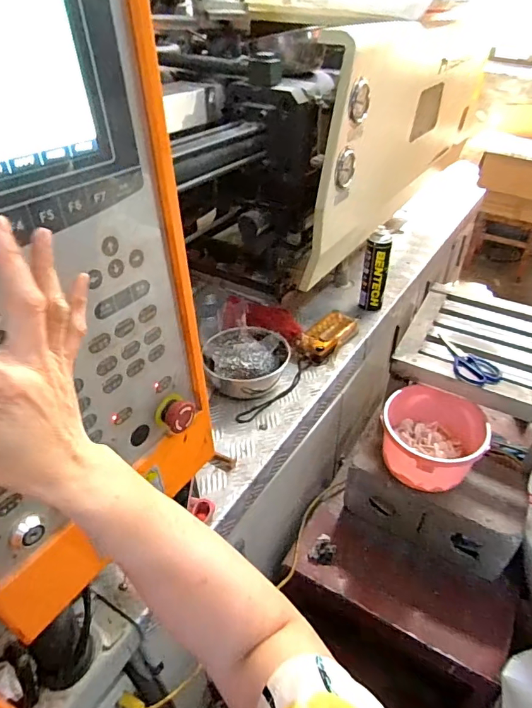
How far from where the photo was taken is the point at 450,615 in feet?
3.022

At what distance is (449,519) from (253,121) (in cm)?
90.7

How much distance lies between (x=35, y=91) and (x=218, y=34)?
808 millimetres

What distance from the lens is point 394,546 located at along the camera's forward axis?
99.9 cm

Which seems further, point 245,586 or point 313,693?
point 245,586

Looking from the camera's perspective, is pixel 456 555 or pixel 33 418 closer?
pixel 33 418

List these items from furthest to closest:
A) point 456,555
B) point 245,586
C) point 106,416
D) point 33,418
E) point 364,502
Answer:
point 364,502 → point 456,555 → point 106,416 → point 245,586 → point 33,418

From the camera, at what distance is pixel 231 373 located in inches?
36.08

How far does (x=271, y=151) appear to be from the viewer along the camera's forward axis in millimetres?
947

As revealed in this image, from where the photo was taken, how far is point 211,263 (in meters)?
1.258

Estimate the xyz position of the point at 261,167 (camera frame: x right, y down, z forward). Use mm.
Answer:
(-5, -392, 976)

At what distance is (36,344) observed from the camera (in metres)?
0.289

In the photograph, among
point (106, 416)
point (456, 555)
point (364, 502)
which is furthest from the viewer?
point (364, 502)

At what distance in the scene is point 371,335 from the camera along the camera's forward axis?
3.642 ft

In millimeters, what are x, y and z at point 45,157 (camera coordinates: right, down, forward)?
(-148, -133, 325)

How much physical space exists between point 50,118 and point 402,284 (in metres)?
1.076

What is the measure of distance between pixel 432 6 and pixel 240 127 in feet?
1.753

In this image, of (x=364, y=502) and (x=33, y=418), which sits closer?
(x=33, y=418)

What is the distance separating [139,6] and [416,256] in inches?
46.17

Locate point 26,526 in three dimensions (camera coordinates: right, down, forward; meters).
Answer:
(-0.207, 0.152, 0.409)

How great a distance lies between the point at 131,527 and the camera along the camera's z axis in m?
0.317

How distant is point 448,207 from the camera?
169.7 centimetres

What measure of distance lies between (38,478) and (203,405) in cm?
28.5
